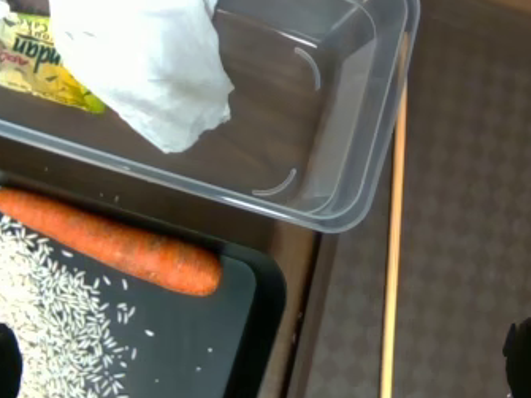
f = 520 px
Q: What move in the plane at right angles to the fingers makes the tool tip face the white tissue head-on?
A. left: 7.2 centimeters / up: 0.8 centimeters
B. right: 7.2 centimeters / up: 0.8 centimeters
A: A
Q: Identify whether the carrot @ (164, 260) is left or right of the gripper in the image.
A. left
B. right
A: A
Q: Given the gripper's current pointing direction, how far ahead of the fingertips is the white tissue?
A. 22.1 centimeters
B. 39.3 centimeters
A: A
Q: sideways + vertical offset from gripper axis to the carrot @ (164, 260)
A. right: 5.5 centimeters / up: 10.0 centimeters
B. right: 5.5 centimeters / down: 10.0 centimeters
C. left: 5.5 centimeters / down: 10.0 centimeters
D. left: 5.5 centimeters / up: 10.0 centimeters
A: C
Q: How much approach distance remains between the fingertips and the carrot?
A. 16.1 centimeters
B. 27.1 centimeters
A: A
